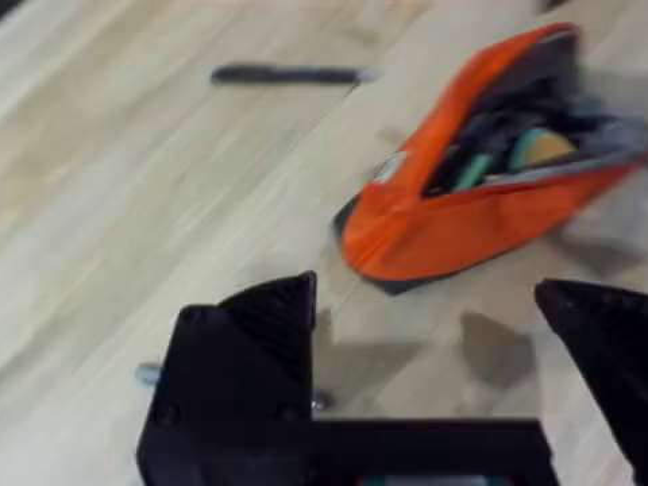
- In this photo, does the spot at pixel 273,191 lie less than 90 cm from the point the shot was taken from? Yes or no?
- Yes.
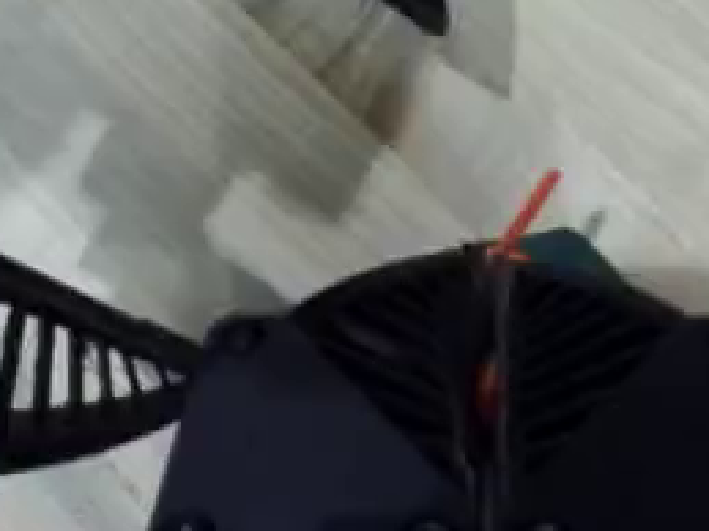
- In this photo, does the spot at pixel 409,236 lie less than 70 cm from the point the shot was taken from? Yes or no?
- Yes.
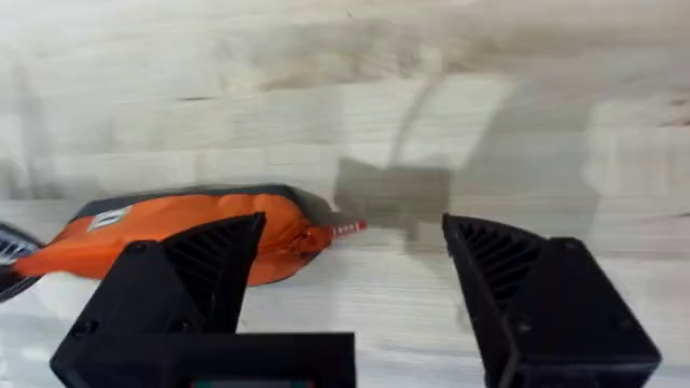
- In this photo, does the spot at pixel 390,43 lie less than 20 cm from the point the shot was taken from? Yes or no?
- No.
